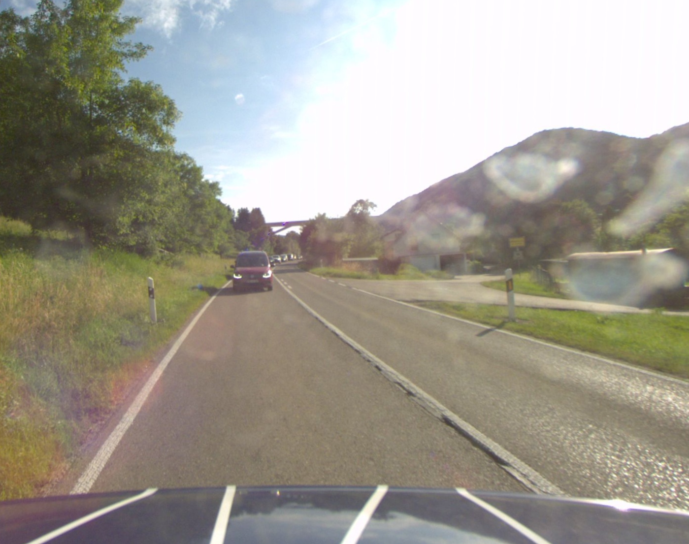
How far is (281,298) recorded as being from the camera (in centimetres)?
1706

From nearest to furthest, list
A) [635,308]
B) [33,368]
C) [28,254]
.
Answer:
[33,368] < [28,254] < [635,308]

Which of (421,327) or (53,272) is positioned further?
(53,272)

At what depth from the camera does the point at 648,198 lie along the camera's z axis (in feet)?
305

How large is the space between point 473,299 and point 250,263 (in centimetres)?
1003

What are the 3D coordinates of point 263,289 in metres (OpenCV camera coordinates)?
(-4.02, 0.84, 21.03)

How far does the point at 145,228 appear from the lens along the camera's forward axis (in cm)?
2385

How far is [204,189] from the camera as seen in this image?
48.0 m

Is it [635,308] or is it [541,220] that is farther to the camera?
[541,220]

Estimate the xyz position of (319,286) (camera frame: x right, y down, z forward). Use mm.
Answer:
(-1451, 703, 22434)

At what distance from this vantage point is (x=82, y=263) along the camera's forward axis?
15.7 m

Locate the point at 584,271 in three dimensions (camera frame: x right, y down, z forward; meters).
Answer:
(10.03, -0.08, 23.25)

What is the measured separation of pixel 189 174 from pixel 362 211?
1996 centimetres

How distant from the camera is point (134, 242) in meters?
19.4

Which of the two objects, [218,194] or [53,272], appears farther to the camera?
[218,194]

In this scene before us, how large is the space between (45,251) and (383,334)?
41.8 ft

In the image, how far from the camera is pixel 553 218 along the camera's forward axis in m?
60.9

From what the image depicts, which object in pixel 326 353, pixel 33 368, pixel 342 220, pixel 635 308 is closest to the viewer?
pixel 33 368

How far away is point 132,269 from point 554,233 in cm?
5329

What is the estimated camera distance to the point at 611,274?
22.3 meters

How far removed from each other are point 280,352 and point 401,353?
1.95 meters

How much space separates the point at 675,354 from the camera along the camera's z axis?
894 centimetres

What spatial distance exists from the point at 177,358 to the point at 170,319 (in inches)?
135
